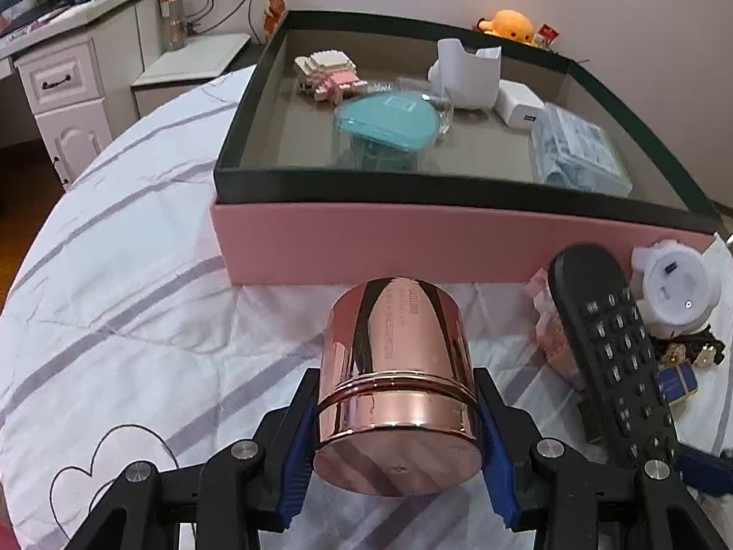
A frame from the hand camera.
Given the pink box and the rose-gold metal cup, return the one closer to the camera.
[1] the rose-gold metal cup [2] the pink box
Answer: [1] the rose-gold metal cup
Looking at the picture, what's the actual width of the rose-gold metal cup?
[1] 2.4 cm [2] 4.1 cm [3] 1.4 cm [4] 0.8 cm
Answer: [2] 4.1 cm
